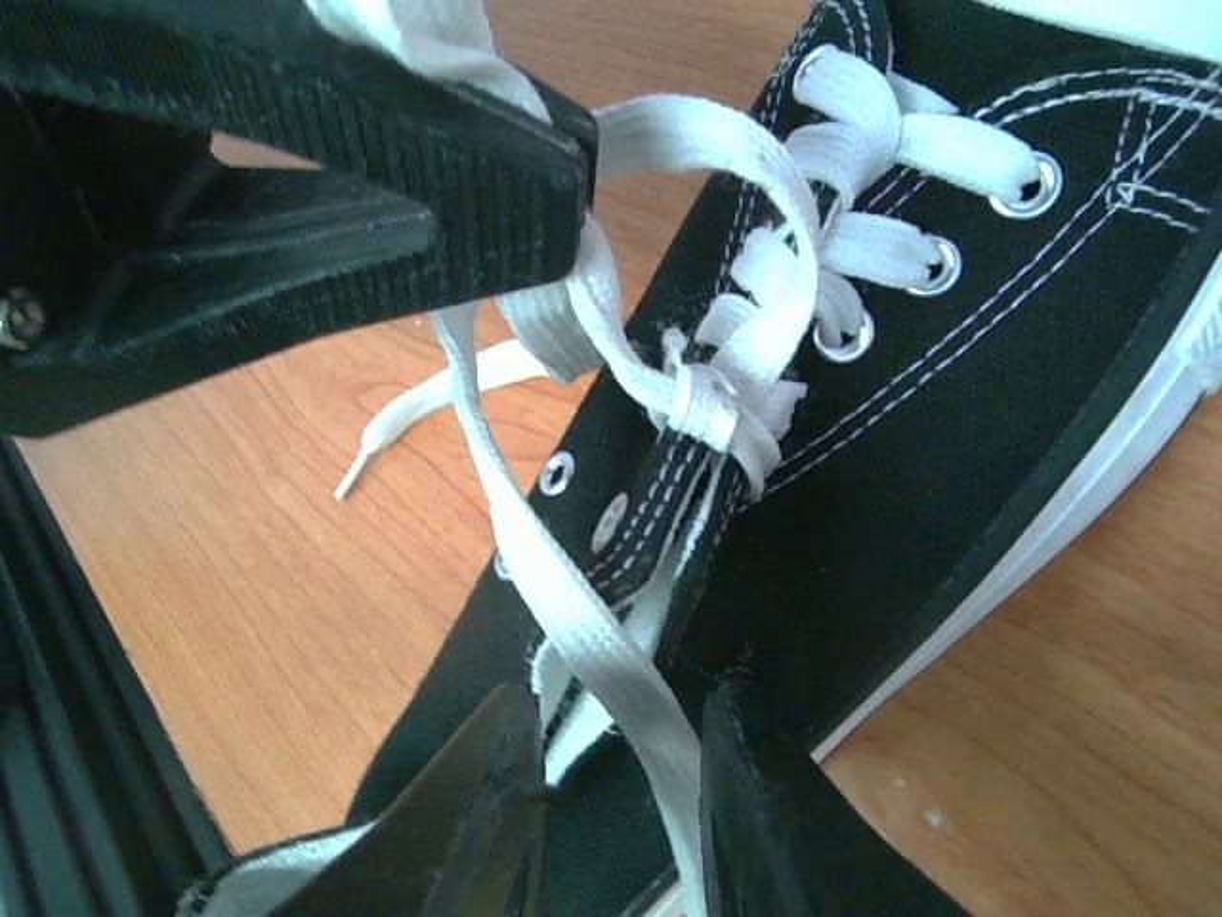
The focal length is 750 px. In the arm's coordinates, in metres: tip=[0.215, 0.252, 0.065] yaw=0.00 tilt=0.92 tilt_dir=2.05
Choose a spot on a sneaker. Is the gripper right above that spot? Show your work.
Sneaker: pixel (1007, 163)
Spot straight below the gripper: (626, 722)
Gap right in the image ~ 0.054 m
Gap up in the image ~ 0.076 m
Image right, in the arm's axes = (cos(yaw), sin(yaw)) = (cos(0.00), sin(0.00)) = (1.000, 0.000)
Image up, in the arm's axes = (-sin(yaw), cos(yaw)) = (0.000, 1.000)
Move = gap right * image right + gap up * image up = 0.054 * (1.000, 0.000) + 0.076 * (0.000, 1.000) = (0.054, 0.076) m
Target = tip + move = (0.215, 0.252) + (0.054, 0.076) = (0.269, 0.328) m
Distance to move = sqrt(0.054**2 + 0.076**2) = 0.093 m
Lined up (within 0.02 m)? 0.093 >= 0.02, so no
